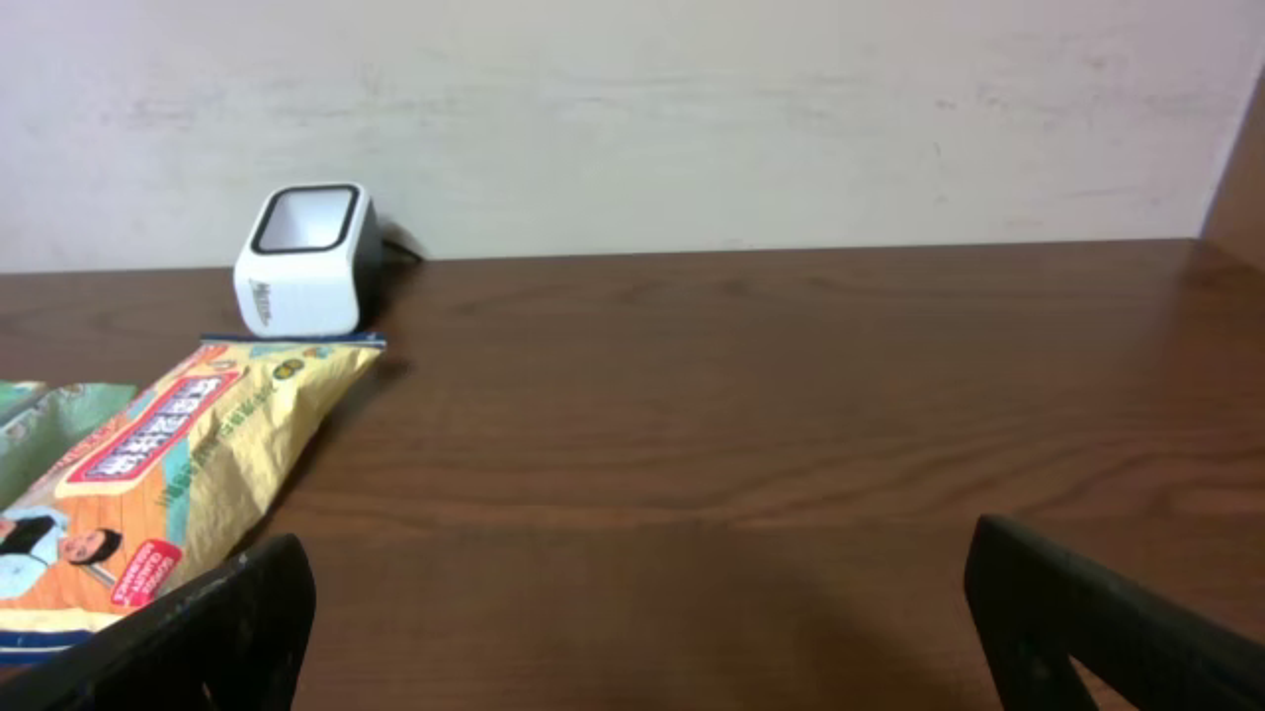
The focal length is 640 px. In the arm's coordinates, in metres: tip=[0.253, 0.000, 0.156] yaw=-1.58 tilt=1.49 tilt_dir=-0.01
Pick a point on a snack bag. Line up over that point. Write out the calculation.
Snack bag: at (139, 512)
Going straight down, the gripper lands: below the picture
Error right in the picture: about -0.219 m
Error up in the picture: about 0.142 m
Picture right, in the arm's axes = (cos(yaw), sin(yaw)) = (cos(-1.58), sin(-1.58)) = (-0.009, -1.000)
Picture up, in the arm's axes = (-sin(yaw), cos(yaw)) = (1.000, -0.009)
Move = error right * picture right + error up * picture up = -0.219 * (-0.009, -1.000) + 0.142 * (1.000, -0.009) = (0.144, 0.218) m
Target = tip + move = (0.253, 0.000) + (0.144, 0.218) = (0.397, 0.218) m
Distance to move = sqrt(0.144^2 + 0.218^2) = 0.261 m
Lined up already (within 0.02 m)? 0.261 >= 0.02, so no
